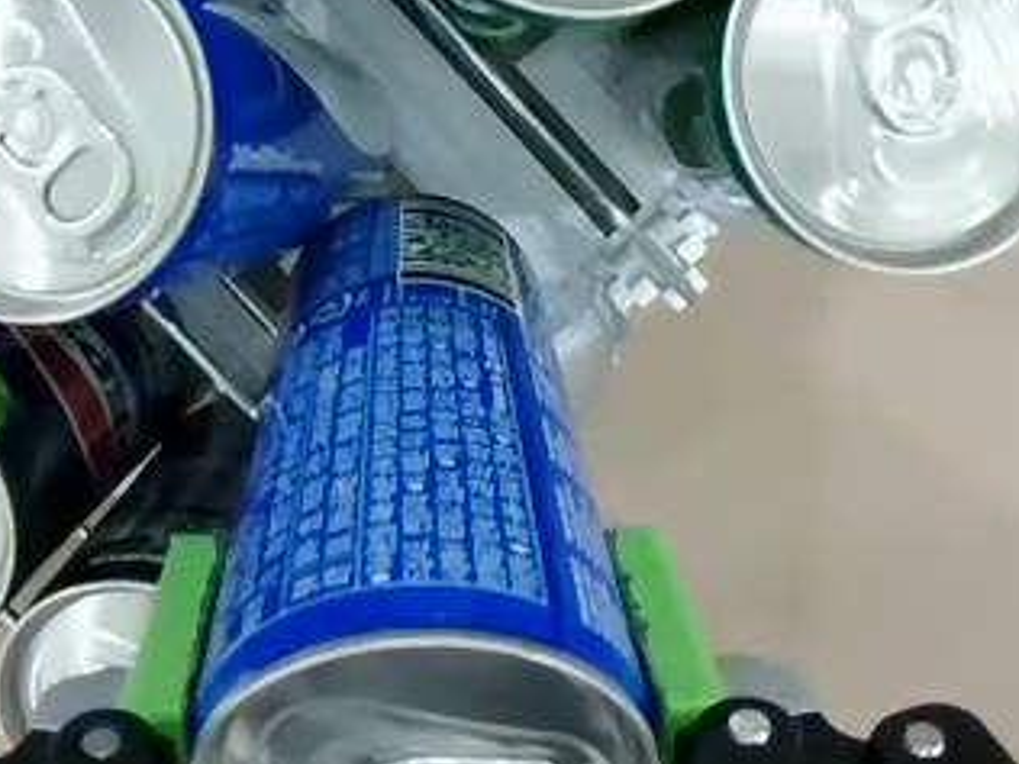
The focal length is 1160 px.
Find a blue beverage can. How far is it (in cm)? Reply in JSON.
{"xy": [424, 752], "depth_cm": 10.4}
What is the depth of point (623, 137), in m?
0.276
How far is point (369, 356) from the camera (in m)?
0.151
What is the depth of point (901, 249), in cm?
14.2
